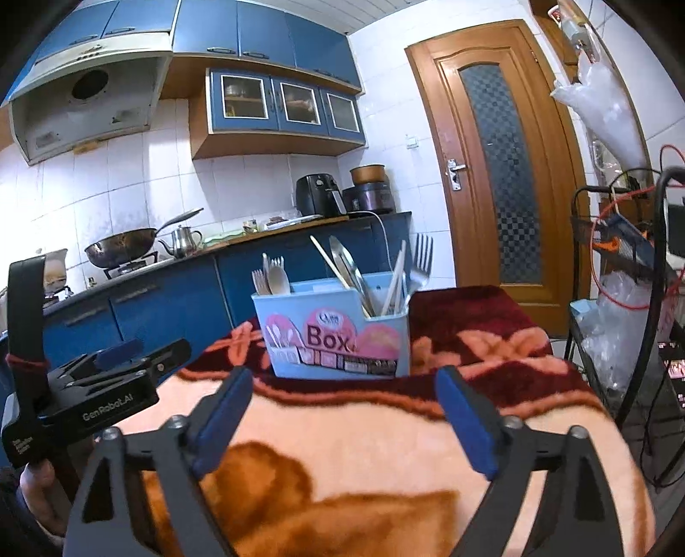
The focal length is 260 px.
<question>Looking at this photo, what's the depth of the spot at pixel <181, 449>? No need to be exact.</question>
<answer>About 0.06 metres.</answer>
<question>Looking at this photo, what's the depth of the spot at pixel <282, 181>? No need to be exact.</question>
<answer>About 1.50 metres.</answer>
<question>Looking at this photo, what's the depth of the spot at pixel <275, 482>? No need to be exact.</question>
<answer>About 0.17 metres.</answer>
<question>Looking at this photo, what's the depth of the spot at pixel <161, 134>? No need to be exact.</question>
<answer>About 0.92 metres.</answer>
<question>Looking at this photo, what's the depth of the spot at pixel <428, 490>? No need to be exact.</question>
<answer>About 0.14 metres.</answer>
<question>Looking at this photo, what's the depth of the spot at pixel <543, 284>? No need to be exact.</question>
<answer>About 1.13 metres.</answer>
